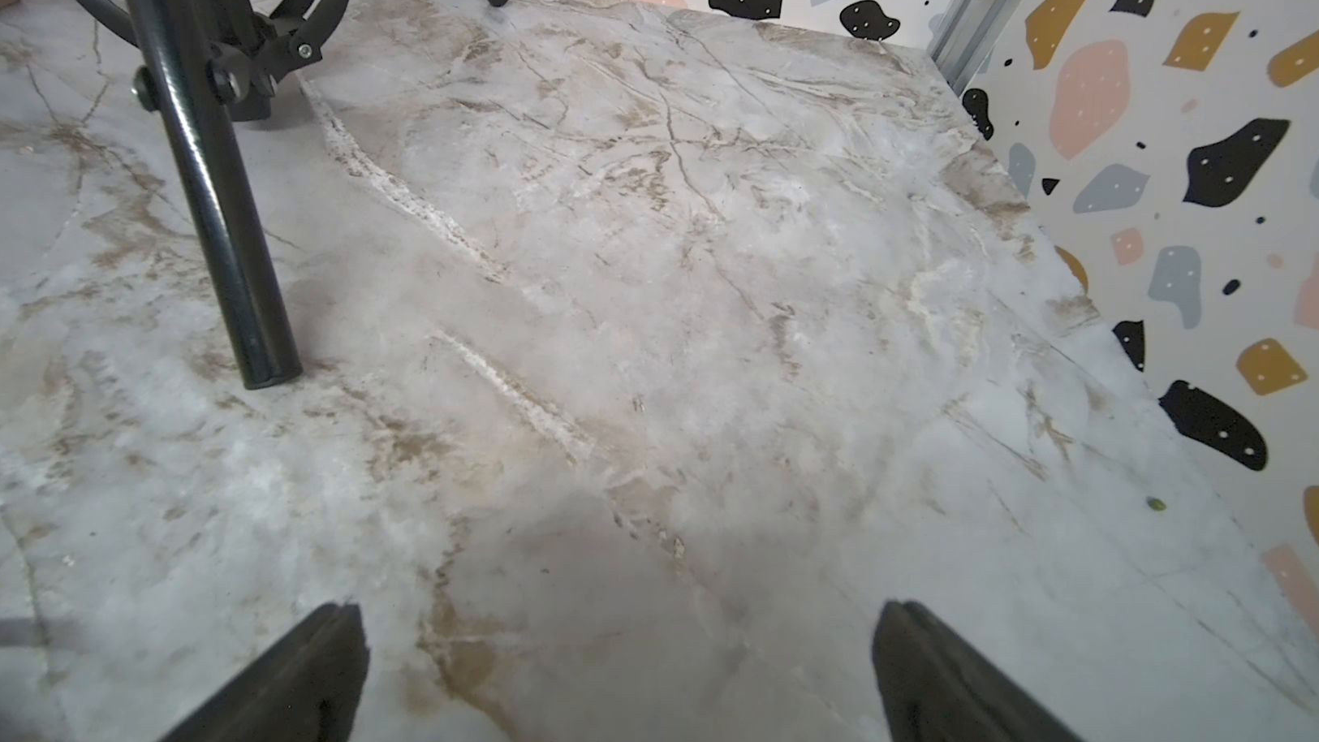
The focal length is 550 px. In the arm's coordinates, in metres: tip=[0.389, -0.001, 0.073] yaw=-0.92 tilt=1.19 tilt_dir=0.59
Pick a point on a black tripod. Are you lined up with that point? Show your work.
Black tripod: at (217, 173)
Spot straight below the gripper: (592, 694)
Gap right in the image ~ -0.118 m
Gap up in the image ~ 0.105 m
Image right, in the arm's axes = (cos(yaw), sin(yaw)) = (cos(-0.92), sin(-0.92)) = (0.606, -0.796)
Image up, in the arm's axes = (-sin(yaw), cos(yaw)) = (0.796, 0.606)
Move = gap right * image right + gap up * image up = -0.118 * (0.606, -0.796) + 0.105 * (0.796, 0.606) = (0.012, 0.158) m
New position = tip + move = (0.389, -0.001) + (0.012, 0.158) = (0.401, 0.157) m
Length of the move = sqrt(0.012**2 + 0.158**2) = 0.158 m
Lined up (within 0.02 m)? 0.158 >= 0.02, so no
